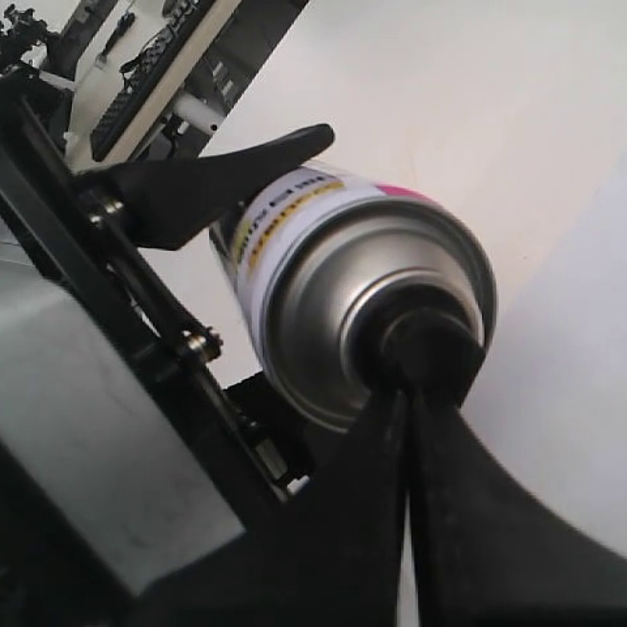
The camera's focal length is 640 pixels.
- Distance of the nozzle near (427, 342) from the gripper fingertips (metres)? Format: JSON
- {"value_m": 0.025}
